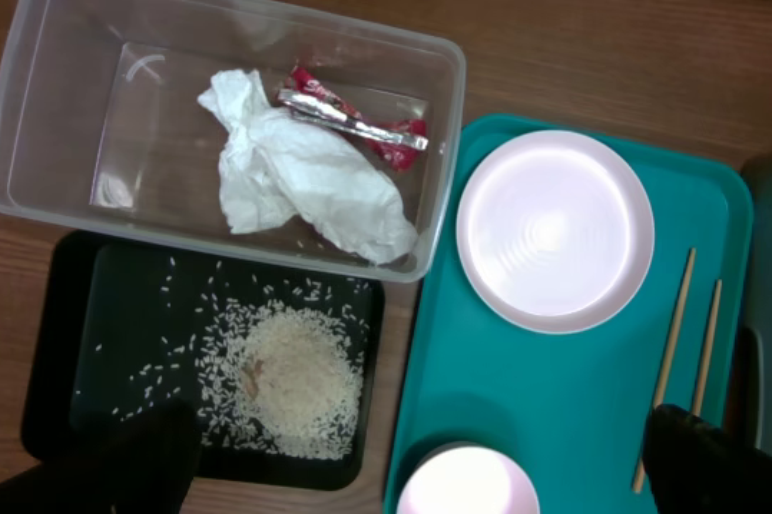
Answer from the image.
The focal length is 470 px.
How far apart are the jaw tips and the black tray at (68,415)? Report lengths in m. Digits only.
0.446
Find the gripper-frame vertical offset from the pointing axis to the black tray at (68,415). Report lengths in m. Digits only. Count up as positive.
-0.227
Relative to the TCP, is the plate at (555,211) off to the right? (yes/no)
yes
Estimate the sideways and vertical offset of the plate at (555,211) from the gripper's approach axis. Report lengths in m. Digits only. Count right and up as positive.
0.123, -0.083
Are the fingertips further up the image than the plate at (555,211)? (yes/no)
no
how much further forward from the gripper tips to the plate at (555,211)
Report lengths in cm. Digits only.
34.8
